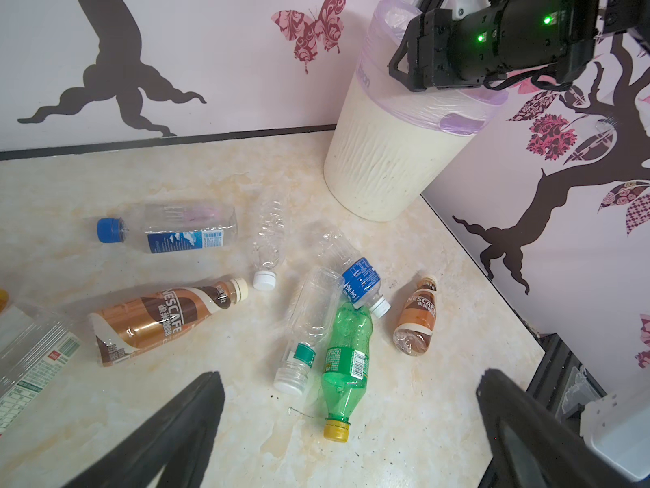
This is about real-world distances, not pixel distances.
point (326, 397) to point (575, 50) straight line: 42 cm
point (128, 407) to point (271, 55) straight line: 58 cm
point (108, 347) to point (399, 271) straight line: 46 cm
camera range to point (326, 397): 37 cm
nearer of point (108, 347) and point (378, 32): Point (108, 347)
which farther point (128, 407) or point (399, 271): Point (399, 271)
